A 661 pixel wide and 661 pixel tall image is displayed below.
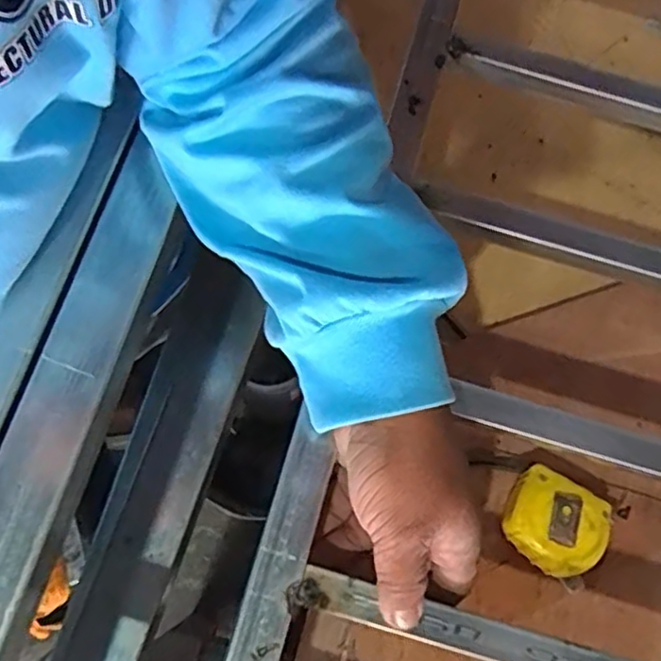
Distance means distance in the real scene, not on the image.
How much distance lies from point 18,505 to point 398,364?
0.200 m

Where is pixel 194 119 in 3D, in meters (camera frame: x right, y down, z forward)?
(-0.068, -0.105, 0.325)

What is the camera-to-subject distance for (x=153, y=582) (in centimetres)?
45.7

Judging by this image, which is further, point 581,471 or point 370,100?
point 581,471

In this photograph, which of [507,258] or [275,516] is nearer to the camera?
[275,516]

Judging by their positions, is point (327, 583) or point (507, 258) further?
point (507, 258)

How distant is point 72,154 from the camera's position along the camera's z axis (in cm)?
33.8

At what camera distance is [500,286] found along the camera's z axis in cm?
53.6

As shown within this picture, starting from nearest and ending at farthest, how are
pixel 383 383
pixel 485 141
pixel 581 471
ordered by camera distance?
pixel 383 383, pixel 581 471, pixel 485 141

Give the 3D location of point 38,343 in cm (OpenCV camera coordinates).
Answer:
(-15.4, 0.7, 34.2)

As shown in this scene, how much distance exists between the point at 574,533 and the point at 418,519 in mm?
178

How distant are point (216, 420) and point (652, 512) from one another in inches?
12.64

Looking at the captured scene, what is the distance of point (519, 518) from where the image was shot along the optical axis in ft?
1.396

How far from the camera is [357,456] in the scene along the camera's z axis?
1.020ft

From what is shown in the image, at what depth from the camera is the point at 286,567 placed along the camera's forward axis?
1.097ft

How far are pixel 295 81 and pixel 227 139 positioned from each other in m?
0.043

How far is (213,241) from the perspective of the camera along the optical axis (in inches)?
13.71

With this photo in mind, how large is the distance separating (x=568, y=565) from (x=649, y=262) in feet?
0.644

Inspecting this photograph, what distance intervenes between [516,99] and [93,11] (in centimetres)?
41.8

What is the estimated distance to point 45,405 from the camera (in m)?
0.338

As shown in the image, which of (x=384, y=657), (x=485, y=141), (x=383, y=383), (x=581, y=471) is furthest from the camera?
(x=485, y=141)

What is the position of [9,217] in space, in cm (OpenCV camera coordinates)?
(-15.3, -5.4, 31.1)

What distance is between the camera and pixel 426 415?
0.311 m
